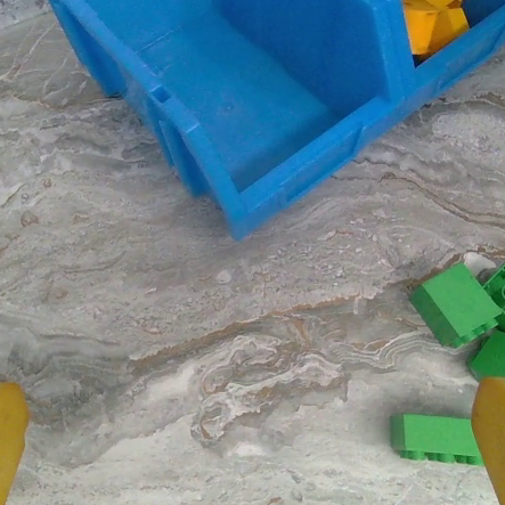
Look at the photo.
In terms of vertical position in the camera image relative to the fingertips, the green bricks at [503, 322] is further up.
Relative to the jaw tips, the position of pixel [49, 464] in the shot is lower.
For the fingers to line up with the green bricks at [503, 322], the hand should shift 6 in to the right.
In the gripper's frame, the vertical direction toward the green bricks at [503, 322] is down.
